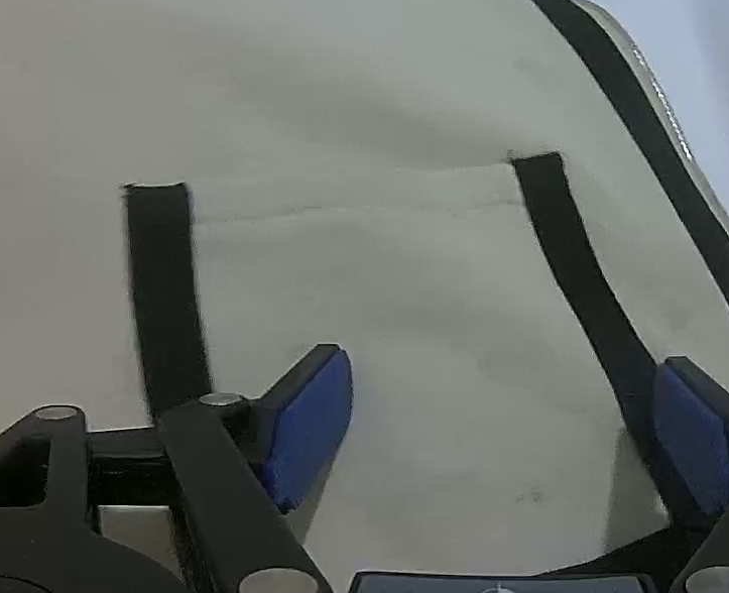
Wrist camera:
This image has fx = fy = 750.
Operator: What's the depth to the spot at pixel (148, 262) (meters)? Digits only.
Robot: 0.159
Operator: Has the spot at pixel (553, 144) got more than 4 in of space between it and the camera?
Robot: yep
